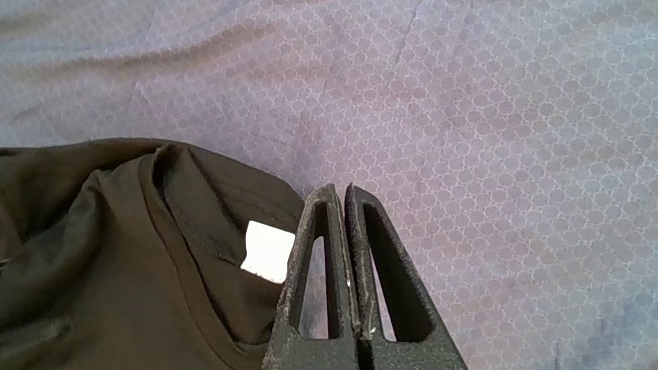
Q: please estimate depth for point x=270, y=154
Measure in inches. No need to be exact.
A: Point x=270, y=154 sits about 11 in away.
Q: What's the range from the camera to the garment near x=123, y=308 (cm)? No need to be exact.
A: That's 24 cm.
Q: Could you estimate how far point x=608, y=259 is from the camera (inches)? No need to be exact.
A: Its depth is about 9 in.
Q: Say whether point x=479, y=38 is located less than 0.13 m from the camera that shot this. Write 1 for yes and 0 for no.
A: 0
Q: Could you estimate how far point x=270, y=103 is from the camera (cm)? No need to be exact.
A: Somewhere near 28 cm.
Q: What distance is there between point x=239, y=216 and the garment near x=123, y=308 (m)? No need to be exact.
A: 0.08 m
